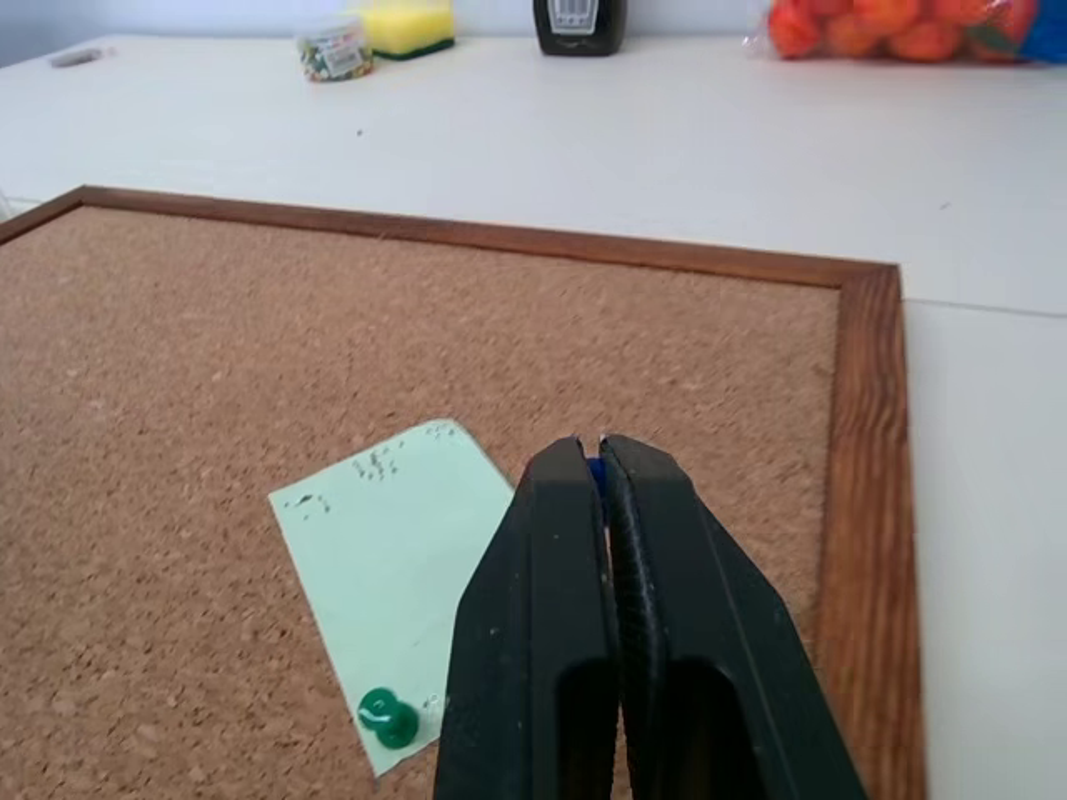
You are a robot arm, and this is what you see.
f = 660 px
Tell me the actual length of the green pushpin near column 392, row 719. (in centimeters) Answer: 1.2 centimetres.
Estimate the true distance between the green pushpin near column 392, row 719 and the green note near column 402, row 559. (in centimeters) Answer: 3.8 centimetres.
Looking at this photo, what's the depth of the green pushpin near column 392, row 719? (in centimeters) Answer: 11.0 centimetres.
